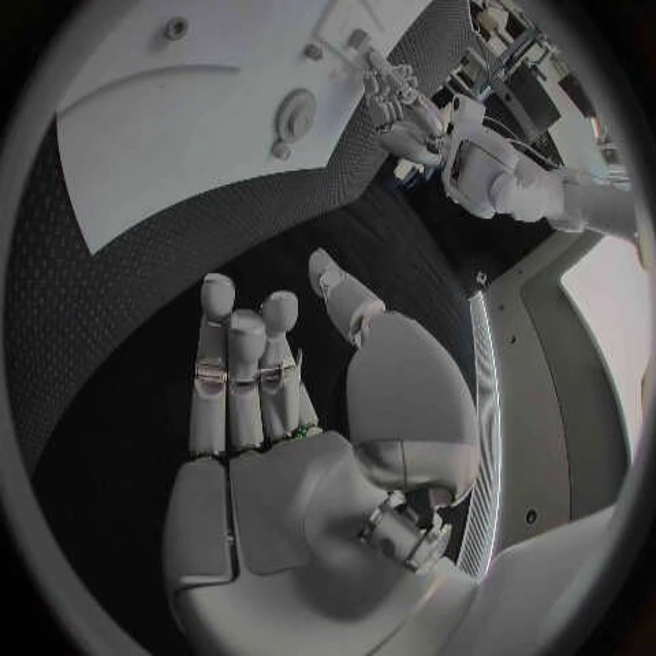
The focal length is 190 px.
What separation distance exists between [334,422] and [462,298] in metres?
2.244

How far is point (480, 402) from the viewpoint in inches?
49.70

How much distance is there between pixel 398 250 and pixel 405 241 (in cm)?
23.2

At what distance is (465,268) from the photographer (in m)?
2.086

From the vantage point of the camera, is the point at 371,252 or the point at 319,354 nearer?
the point at 319,354

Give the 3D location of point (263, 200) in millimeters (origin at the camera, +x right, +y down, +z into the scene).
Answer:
(-95, -163, 259)

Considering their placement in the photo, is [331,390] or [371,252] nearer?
[331,390]

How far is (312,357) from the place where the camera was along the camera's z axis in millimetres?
687

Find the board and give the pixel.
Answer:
(178, 152)

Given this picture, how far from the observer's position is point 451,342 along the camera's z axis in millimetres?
1353

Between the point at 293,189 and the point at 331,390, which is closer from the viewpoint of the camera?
the point at 293,189

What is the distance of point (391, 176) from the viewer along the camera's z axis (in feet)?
5.260

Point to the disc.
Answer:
[291,114]

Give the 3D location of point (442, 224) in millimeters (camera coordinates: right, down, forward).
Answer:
(1601, -1101, 2014)

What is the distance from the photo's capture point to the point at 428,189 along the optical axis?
6.184 ft

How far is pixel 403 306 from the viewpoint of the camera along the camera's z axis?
1110 mm

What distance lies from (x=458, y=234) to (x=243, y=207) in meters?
2.715

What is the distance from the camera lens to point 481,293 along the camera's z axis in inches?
80.20

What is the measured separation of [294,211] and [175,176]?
280 mm
